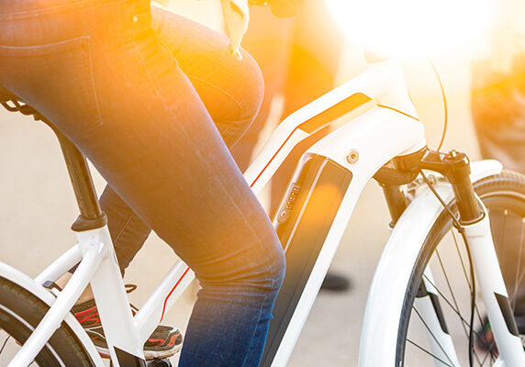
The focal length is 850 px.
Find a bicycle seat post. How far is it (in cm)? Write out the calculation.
Location: (81, 186)
Opposite edges: (50, 124), (94, 228)
Apparent span = sqrt((94 - 50)^2 + (228 - 124)^2) = 113 px
Physical span ≈ 19.1 cm
Distance from the camera = focal length * physical span / apparent span = 850 * 19.1 / 113 = 143.7 cm
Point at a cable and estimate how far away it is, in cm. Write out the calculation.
Location: (444, 103)
Opposite edges: (429, 57), (439, 150)
Apparent span = sqrt((439 - 429)^2 + (150 - 57)^2) = 94 px
Physical span ≈ 20.1 cm
Distance from the camera = focal length * physical span / apparent span = 850 * 20.1 / 94 = 181.8 cm
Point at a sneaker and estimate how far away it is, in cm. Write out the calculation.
Location: (151, 346)
Opposite edges: (72, 313), (180, 349)
Apparent span = sqrt((180 - 72)^2 + (349 - 313)^2) = 114 px
Physical span ≈ 21.8 cm
Distance from the camera = focal length * physical span / apparent span = 850 * 21.8 / 114 = 162.5 cm
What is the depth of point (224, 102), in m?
1.591
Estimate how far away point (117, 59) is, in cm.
125.1
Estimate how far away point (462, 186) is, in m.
1.756
